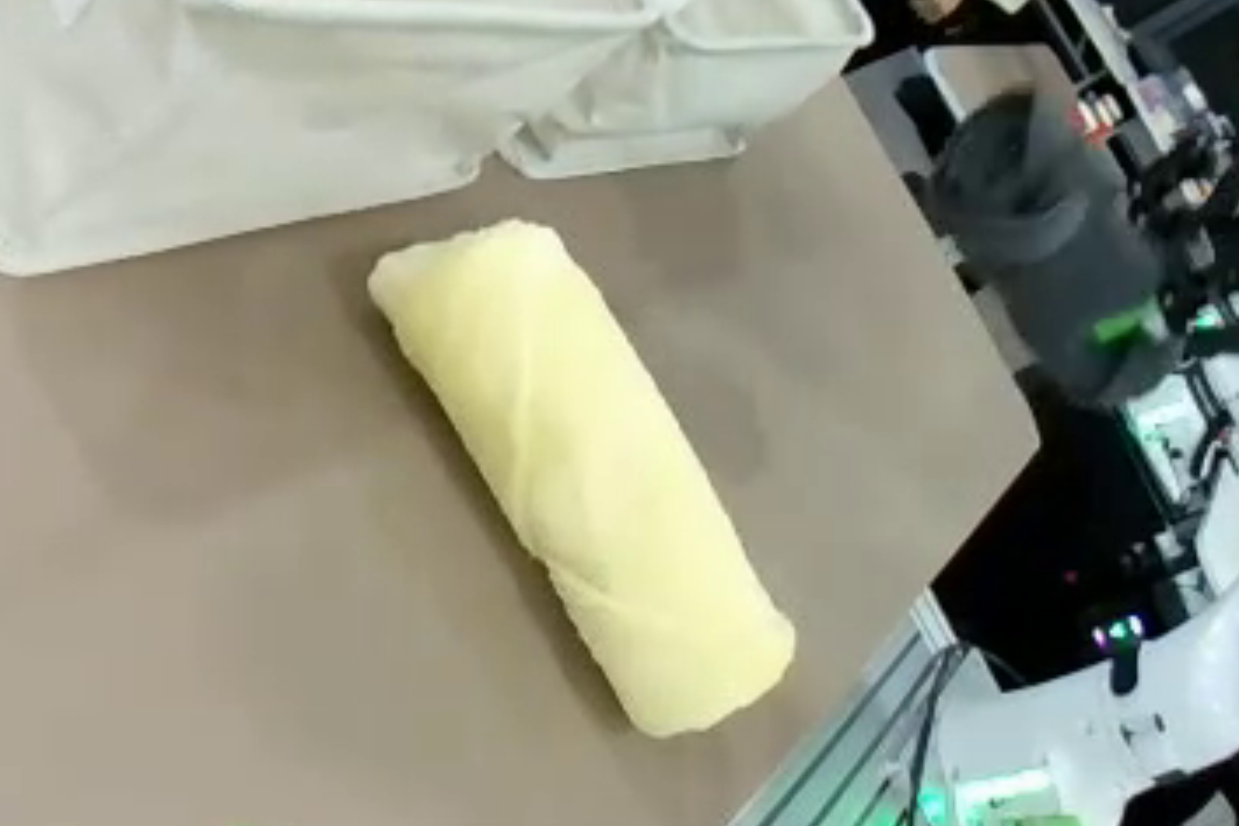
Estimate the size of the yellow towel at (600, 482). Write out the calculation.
True size ≈ 21.3 cm
Edge pixels: (450, 238), (738, 706)
Apparent size = sqrt((738 - 450)^2 + (706 - 238)^2) = 550 px
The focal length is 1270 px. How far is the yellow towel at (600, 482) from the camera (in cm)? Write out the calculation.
Depth = focal length * true size / apparent size = 1270 * 21.3 / 550 = 49.2 cm
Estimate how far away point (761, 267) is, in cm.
80.4
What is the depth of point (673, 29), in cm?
57.0
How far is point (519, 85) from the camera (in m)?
0.510
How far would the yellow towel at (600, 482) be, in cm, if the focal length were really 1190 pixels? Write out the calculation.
Depth = focal length * true size / apparent size = 1190 * 21.3 / 550 = 46.1 cm
